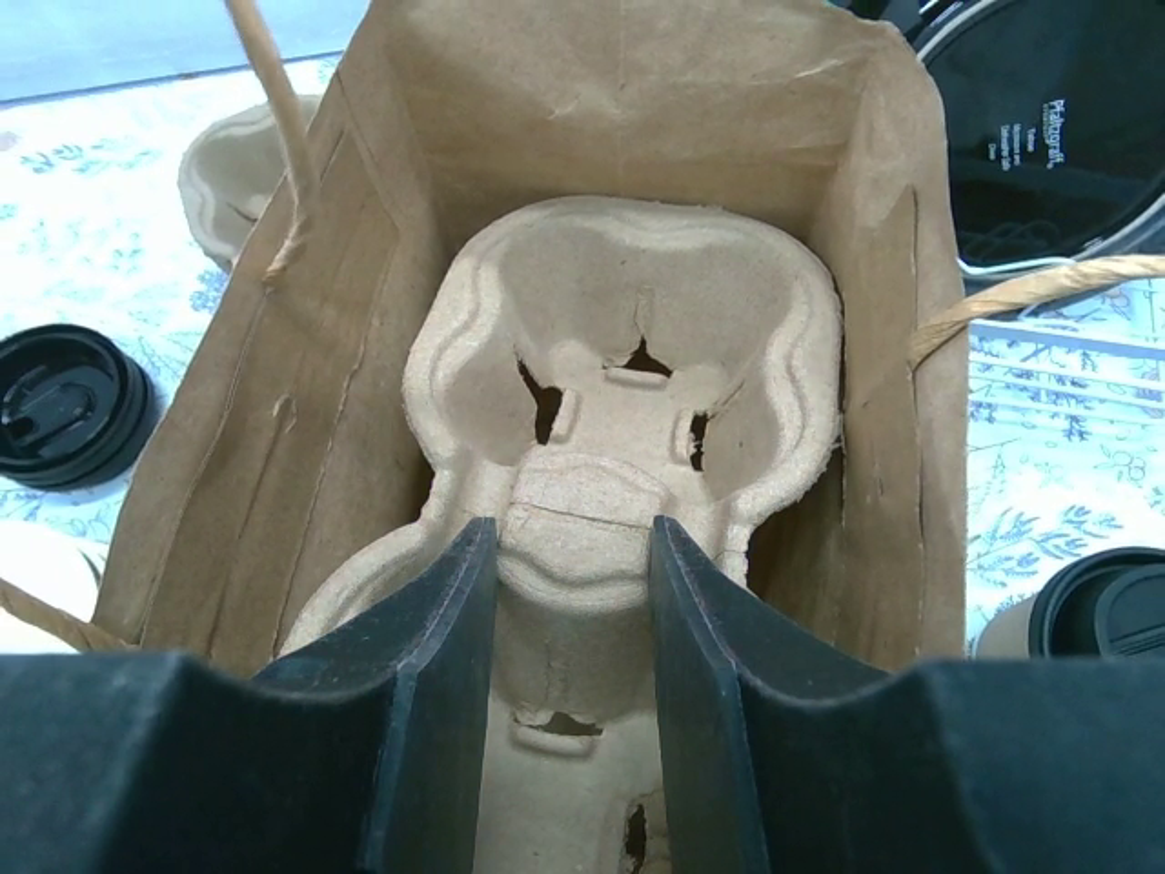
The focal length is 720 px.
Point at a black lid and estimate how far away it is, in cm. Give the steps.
Location: (79, 417)
Opposite edges: (79, 326), (79, 487)
Apparent size = 487 - 326 = 161 px
True size: about 9.1 cm
Depth = focal length * true size / apparent size = 720 * 9.1 / 161 = 40.7 cm
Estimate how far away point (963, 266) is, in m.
0.351
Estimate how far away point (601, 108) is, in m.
0.179
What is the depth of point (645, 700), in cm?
16.7
